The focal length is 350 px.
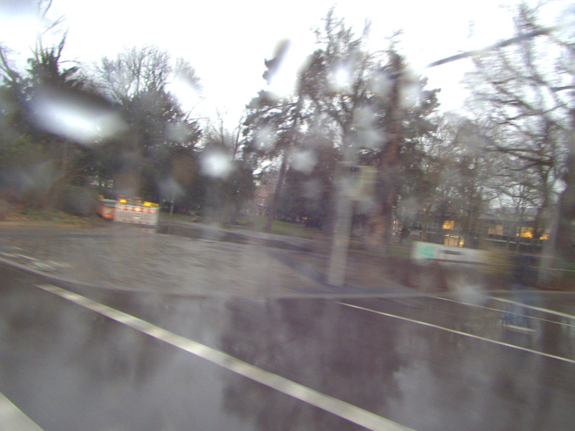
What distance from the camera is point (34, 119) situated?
21.8 meters

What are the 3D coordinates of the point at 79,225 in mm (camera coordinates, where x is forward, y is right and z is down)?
(15335, -8660, 422)

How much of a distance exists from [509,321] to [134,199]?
63.6ft

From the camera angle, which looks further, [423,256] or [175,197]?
[175,197]

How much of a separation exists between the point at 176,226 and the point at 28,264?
13392mm

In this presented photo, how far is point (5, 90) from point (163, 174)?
87.3 feet

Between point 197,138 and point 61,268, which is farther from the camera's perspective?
point 197,138

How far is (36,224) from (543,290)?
1976 centimetres

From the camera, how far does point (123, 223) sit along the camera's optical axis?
65.6 ft

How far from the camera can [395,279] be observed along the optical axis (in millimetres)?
11770

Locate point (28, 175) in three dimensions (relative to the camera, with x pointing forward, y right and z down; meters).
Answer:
(16.14, -11.21, -1.67)

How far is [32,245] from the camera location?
34.6 ft

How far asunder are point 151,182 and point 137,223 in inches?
1110

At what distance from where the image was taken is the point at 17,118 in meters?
20.6

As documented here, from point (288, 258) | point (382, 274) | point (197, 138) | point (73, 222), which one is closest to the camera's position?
point (382, 274)

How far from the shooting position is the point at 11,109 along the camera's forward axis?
19808 mm

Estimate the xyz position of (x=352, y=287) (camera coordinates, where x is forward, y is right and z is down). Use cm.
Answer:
(934, 175, 186)

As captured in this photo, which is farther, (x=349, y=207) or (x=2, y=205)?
(x=2, y=205)

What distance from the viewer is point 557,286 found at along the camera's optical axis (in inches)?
554

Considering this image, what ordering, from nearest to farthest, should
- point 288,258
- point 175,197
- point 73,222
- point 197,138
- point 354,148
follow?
1. point 354,148
2. point 288,258
3. point 73,222
4. point 197,138
5. point 175,197

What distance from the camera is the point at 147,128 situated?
154 ft

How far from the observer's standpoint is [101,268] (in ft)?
26.9

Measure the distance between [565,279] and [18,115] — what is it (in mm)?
28314
